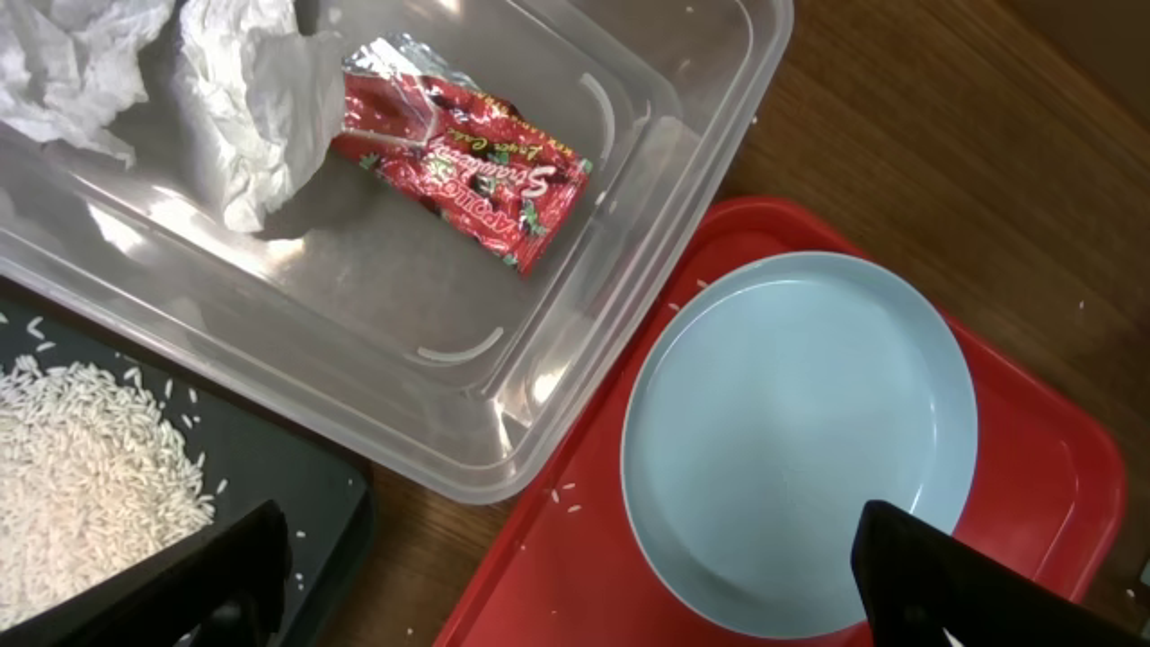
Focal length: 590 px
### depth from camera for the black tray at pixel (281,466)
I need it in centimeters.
about 25.2 centimeters

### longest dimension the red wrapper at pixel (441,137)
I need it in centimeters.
about 10.0 centimeters

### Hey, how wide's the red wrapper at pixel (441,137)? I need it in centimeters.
about 5.0 centimeters

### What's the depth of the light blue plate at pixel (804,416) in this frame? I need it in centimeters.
about 29.4 centimeters

